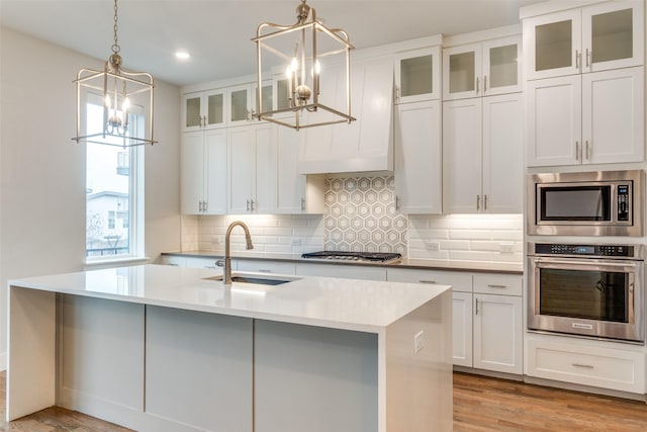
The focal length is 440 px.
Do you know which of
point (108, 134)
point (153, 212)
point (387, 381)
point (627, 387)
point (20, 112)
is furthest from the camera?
point (153, 212)

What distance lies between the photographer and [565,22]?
128 inches

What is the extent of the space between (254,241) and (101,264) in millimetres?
1636

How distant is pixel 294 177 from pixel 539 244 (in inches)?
93.7

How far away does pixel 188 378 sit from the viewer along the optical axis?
2.45 m

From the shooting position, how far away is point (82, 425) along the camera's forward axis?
2.72 metres

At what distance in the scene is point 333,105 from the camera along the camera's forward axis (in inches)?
166

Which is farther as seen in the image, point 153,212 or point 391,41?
point 153,212

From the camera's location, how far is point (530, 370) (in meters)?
3.35

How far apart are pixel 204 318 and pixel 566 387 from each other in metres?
2.71

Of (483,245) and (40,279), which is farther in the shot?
(483,245)

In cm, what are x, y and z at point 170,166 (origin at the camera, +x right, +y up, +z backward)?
(-182, 59, -521)

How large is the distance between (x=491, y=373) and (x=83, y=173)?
13.3ft

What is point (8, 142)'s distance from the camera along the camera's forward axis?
364 cm

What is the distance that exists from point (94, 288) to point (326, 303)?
1.32 meters

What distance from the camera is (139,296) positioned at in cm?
219

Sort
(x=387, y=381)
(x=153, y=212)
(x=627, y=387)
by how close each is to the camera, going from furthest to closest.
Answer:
(x=153, y=212)
(x=627, y=387)
(x=387, y=381)

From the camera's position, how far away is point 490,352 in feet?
11.4

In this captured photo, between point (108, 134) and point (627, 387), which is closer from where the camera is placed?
point (108, 134)

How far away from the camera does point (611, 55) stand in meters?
3.13

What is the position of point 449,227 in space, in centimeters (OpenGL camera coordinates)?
(117, -10, -409)

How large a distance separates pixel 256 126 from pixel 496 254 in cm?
279

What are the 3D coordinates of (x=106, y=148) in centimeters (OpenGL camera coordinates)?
(-224, 70, -453)
